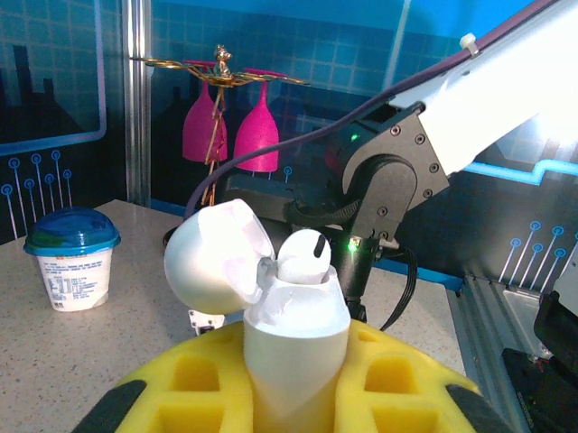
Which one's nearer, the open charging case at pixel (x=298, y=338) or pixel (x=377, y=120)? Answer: The open charging case at pixel (x=298, y=338).
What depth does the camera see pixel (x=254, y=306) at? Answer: 2.6 inches.
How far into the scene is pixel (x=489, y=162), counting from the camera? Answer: 23.9 inches.
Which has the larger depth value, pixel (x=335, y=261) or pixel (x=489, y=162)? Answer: Pixel (x=489, y=162).
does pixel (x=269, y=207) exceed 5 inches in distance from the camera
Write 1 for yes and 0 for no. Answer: 1
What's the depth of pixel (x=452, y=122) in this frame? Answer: 8.6 inches.
